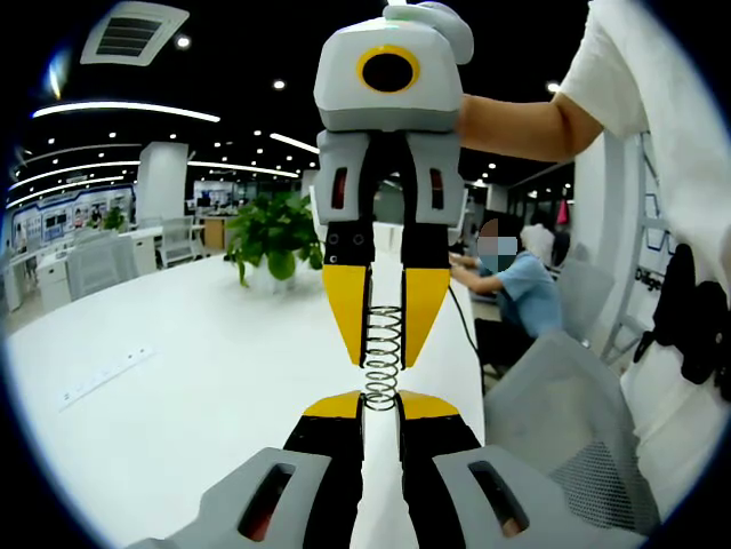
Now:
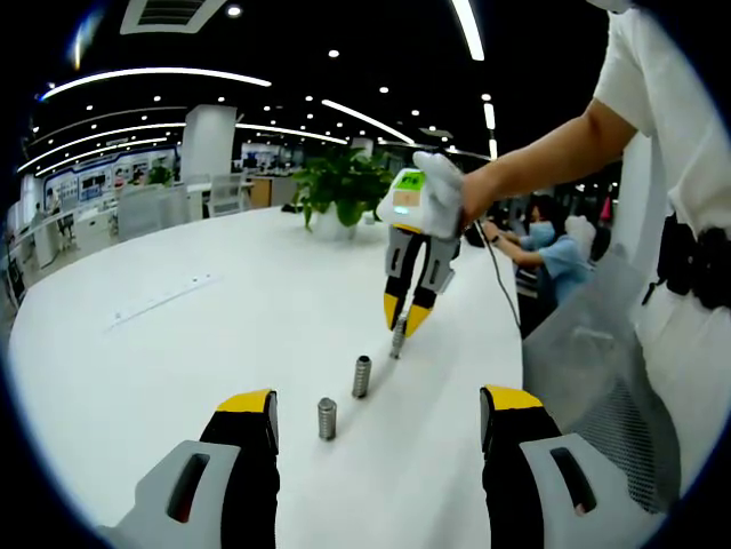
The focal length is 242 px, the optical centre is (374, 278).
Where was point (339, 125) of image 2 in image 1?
[289, 158]
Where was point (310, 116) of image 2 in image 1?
[259, 150]
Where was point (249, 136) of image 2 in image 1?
[202, 174]
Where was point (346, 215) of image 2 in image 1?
[278, 268]
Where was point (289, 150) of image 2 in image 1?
[242, 186]
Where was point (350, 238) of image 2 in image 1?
[289, 289]
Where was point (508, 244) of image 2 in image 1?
[463, 270]
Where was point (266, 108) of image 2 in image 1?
[217, 144]
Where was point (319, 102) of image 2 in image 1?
[267, 136]
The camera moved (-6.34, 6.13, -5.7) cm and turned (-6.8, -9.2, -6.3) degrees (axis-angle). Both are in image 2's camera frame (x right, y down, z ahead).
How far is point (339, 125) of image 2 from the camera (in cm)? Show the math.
In image 1: (289, 158)
Lens distortion: too large to triangulate
Estimated depth ~ 541.5 cm
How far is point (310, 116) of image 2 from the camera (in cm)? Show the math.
In image 1: (259, 150)
Lens distortion: too large to triangulate
Estimated depth ~ 512.1 cm
